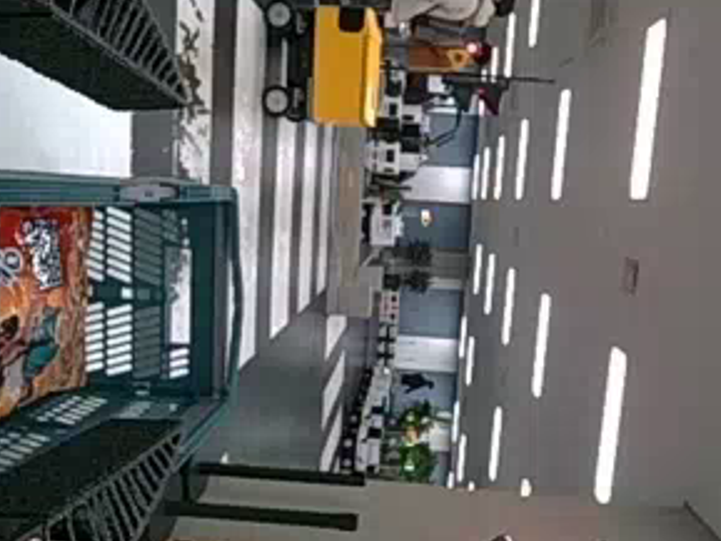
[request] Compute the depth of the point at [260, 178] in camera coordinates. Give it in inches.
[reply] 142.5
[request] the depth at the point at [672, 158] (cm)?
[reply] 341.9
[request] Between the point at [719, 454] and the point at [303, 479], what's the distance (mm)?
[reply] 2134
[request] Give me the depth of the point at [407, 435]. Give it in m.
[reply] 10.813
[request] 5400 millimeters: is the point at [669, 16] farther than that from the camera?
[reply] no
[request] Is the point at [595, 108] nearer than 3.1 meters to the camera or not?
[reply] no
